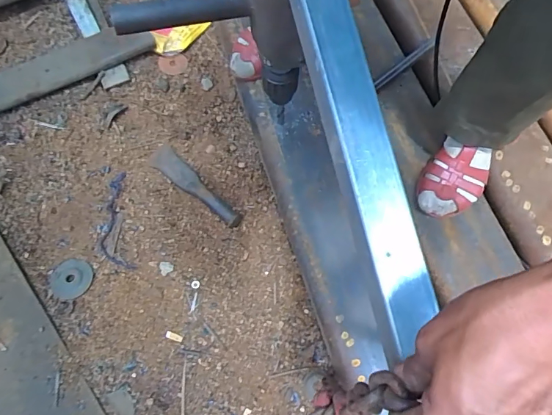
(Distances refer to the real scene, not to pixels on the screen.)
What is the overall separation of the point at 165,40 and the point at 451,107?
622 millimetres

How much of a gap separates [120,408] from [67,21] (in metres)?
0.831

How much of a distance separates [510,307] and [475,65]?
1.526ft

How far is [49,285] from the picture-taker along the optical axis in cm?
75.8

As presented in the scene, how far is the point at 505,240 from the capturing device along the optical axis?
0.684 metres

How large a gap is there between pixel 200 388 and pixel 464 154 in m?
0.572

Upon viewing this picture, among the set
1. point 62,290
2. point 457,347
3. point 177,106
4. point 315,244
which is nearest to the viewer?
point 457,347

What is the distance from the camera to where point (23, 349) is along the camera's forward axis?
70.4 cm

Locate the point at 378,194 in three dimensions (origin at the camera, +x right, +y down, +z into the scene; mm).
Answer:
(77, -10, 319)

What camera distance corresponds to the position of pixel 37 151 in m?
0.863

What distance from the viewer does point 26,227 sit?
0.806 m

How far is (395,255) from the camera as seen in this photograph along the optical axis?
31.0 centimetres

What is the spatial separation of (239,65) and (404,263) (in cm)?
58.7

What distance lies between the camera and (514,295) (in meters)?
0.190

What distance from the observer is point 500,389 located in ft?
0.612

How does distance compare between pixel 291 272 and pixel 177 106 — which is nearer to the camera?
pixel 291 272

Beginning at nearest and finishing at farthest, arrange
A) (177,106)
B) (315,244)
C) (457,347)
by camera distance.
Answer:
1. (457,347)
2. (315,244)
3. (177,106)

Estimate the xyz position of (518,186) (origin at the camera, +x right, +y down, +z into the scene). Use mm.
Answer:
(414, -35, 719)

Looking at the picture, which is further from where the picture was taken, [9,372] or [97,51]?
[97,51]

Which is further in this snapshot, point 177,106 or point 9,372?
point 177,106

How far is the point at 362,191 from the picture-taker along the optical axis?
1.048 ft

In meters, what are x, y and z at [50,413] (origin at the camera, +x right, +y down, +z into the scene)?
(-0.359, 0.328, 0.669)

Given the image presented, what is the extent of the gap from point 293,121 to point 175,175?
248mm
